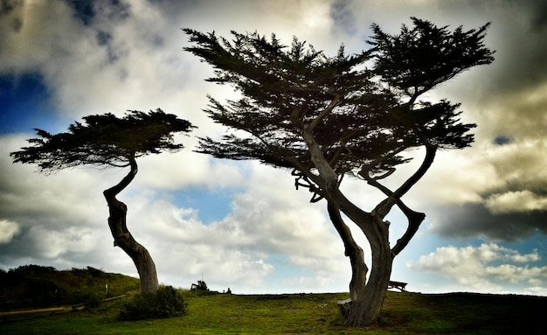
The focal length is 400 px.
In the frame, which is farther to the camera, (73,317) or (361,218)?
(73,317)

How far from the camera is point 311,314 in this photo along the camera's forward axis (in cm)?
1642

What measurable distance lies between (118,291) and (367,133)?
17615 millimetres

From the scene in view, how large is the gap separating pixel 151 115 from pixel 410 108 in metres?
11.9

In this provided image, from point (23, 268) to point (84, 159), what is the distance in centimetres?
1042

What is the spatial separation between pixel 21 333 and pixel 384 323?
11.9 m

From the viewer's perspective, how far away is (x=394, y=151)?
651 inches

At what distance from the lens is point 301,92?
1565cm

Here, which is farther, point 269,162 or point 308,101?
point 269,162

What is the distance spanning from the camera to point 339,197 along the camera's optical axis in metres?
14.3

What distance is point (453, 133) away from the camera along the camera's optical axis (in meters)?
15.2

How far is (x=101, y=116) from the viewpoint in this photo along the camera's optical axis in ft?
61.6

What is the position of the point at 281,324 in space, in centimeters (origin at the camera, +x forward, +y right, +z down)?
(1458, 31, 576)

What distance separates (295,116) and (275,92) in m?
1.44

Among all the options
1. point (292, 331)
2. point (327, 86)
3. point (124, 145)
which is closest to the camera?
point (292, 331)

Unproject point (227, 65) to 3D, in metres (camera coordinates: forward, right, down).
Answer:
(14.94, -1.73, -3.86)

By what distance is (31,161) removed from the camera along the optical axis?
19.1 m

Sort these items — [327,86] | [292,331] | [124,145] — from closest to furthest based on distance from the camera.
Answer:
[292,331] < [327,86] < [124,145]

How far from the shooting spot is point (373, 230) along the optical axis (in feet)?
44.6

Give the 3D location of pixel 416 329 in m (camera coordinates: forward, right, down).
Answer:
(12.55, 4.53, 5.12)

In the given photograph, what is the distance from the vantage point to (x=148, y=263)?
19031mm

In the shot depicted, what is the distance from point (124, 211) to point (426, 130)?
14153 millimetres

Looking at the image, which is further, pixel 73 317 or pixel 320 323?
pixel 73 317
